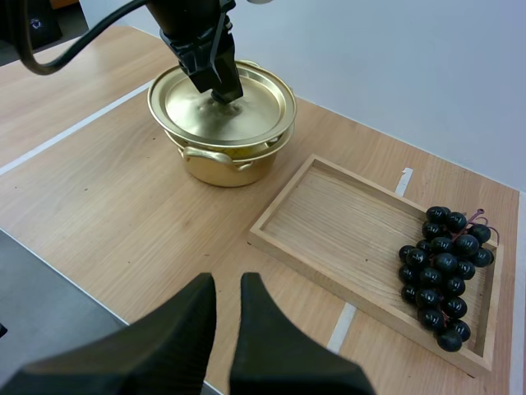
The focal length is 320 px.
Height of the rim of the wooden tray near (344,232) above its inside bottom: 1.6 cm
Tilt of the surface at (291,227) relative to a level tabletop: 0 deg
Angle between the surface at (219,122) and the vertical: 82 deg
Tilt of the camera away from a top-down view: 40 deg
